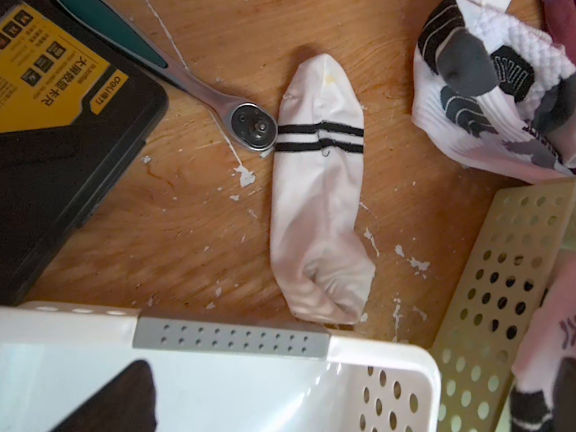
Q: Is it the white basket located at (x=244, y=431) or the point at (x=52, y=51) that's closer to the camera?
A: the point at (x=52, y=51)
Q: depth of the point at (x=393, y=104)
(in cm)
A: 28.5 cm
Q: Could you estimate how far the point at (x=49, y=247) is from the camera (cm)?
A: 21.1 cm
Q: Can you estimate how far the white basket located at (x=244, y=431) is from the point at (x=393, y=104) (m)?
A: 0.225 m
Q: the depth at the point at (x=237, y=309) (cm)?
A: 26.1 cm
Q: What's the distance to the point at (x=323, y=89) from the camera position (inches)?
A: 10.0 in
